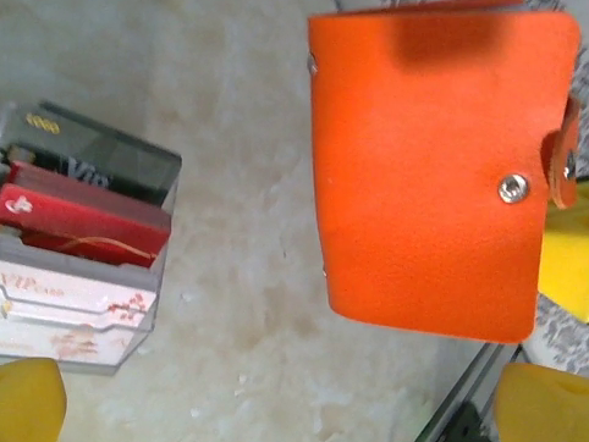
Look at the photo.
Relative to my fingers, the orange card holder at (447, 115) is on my right.
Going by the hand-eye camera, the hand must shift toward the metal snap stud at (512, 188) up.
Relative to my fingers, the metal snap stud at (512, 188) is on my right.
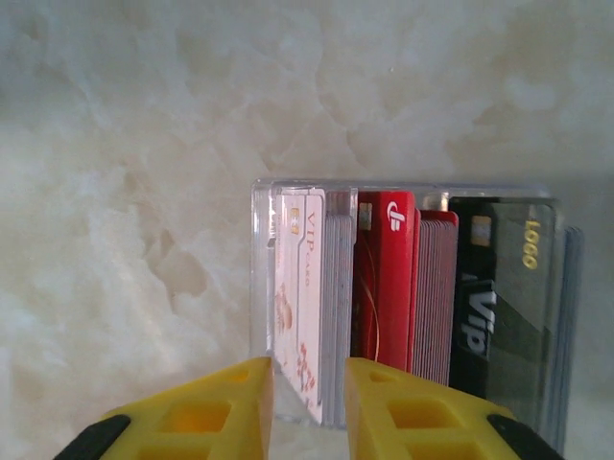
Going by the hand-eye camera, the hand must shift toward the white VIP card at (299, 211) up.
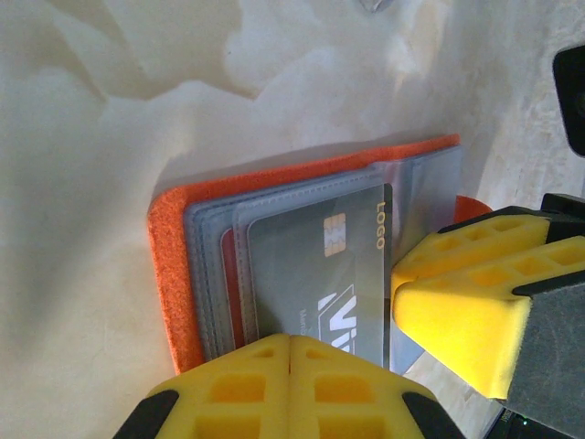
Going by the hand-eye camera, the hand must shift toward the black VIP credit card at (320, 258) up.
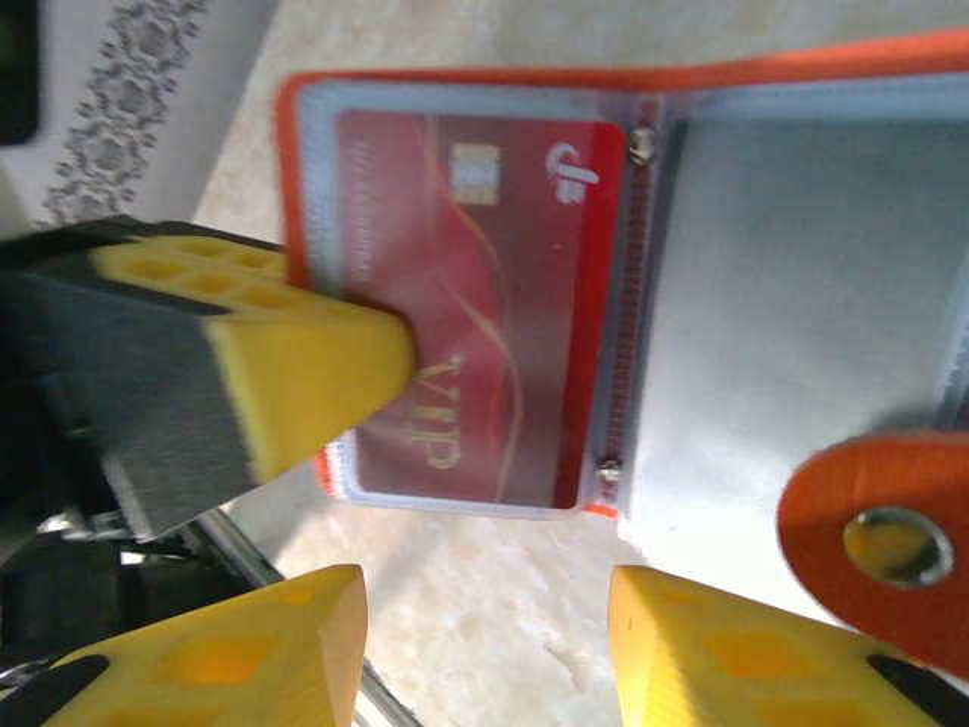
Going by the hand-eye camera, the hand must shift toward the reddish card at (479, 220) up.
